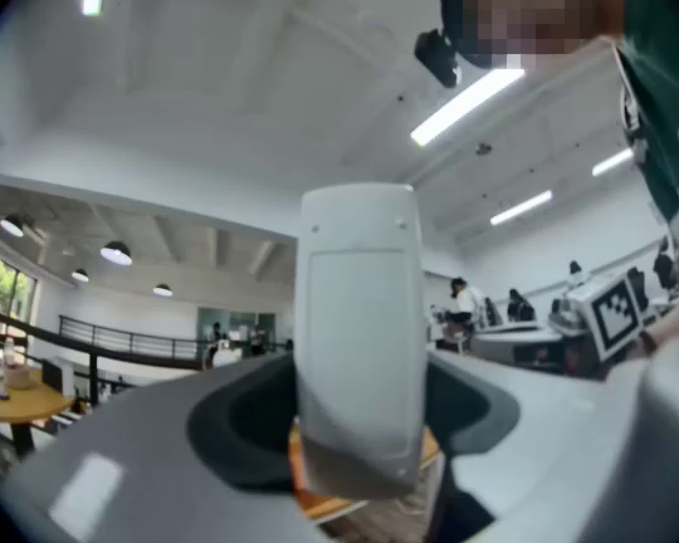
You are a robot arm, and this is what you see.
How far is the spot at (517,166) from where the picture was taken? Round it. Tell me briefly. About 7 ft.
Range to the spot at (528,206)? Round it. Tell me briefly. Depth: 8 ft.
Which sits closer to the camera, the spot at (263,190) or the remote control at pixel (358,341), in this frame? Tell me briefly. The remote control at pixel (358,341) is closer to the camera.
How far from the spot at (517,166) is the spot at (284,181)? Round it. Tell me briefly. It comes to 12 ft.
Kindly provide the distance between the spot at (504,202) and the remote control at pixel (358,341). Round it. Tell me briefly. Estimated: 15 ft.
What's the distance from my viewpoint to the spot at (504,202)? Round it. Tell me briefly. Its depth is about 10 ft.
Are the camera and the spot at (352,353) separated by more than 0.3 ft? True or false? False
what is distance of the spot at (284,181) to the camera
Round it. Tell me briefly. The depth is 6 ft.
